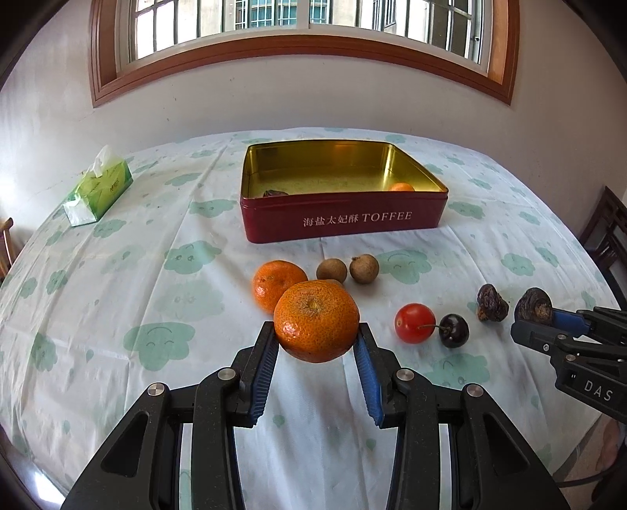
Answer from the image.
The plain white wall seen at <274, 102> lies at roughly 58.7 centimetres from the camera.
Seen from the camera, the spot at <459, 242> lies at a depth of 25.5 centimetres.
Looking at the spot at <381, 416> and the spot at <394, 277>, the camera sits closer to the spot at <381, 416>.
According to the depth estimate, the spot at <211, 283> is 20.2 centimetres from the camera.
